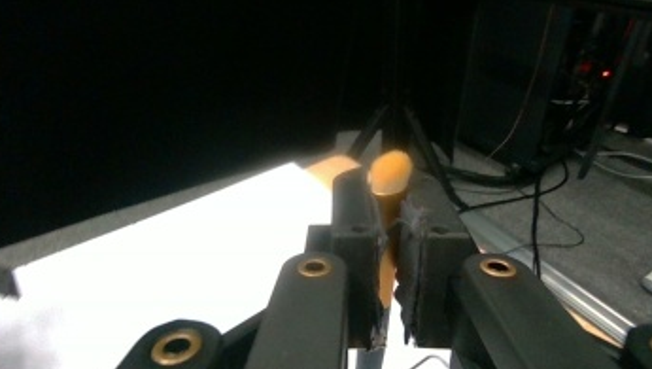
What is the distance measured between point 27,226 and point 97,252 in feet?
2.25

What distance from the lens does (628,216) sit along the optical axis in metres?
1.40

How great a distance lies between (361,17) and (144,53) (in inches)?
28.50

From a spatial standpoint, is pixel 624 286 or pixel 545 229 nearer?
pixel 624 286

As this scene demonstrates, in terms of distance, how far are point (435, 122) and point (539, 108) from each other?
1.184 feet

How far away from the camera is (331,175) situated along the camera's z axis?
0.65m

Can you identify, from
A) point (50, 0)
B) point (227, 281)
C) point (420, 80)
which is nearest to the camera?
point (227, 281)

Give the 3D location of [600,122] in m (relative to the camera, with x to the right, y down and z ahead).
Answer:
(0.912, -0.207, 1.323)

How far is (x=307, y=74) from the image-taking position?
4.470 feet

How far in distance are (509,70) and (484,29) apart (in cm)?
17.1

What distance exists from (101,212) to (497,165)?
143.8 cm

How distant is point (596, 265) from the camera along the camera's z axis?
1232 millimetres

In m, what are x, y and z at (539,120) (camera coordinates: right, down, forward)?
(0.756, -0.227, 1.419)

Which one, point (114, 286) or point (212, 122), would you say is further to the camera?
point (212, 122)

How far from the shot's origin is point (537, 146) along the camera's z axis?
4.904 ft

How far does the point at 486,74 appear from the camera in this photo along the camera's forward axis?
1502mm

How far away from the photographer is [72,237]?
44.14 inches

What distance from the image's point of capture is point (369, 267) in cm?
7.7

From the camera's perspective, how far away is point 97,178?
108.4 centimetres

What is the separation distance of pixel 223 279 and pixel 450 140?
48.76 inches

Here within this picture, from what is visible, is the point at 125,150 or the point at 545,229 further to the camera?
the point at 545,229

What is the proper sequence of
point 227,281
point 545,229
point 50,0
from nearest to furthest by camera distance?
point 227,281
point 50,0
point 545,229

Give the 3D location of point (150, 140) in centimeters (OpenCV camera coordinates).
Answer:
(-47.3, -11.7, 112.6)
